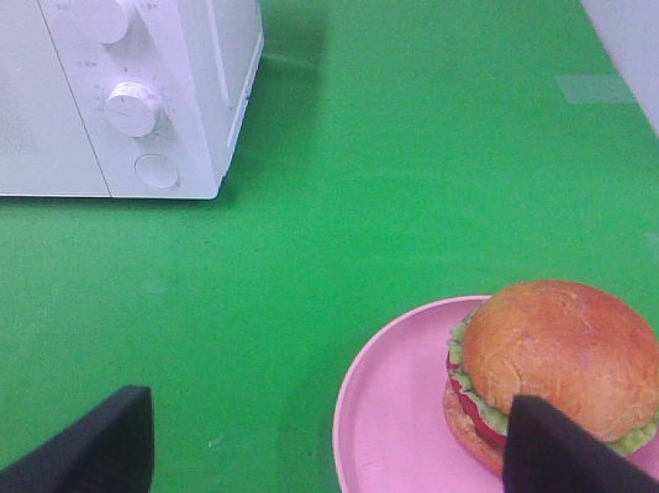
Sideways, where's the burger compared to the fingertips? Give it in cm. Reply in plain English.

It's 11.3 cm to the right.

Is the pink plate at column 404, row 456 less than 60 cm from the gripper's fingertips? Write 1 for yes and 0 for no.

1

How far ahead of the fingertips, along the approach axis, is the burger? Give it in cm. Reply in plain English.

17.3 cm forward.

